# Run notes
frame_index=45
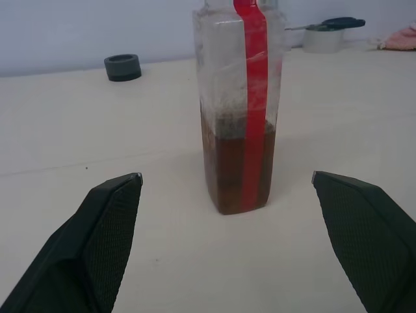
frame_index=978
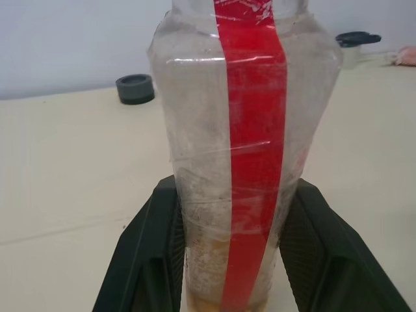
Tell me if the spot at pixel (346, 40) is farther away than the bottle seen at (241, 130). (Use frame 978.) yes
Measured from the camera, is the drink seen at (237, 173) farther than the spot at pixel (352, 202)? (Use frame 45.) yes
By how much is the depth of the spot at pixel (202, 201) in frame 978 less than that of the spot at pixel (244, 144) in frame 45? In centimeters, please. 10.6 cm
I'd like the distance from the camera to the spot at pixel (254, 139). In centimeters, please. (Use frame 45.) around 17.2 cm
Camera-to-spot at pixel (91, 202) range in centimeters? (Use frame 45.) around 7.2 cm
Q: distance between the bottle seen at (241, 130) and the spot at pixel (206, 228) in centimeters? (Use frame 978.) around 3.0 cm
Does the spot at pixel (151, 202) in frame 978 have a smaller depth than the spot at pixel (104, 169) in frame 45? yes
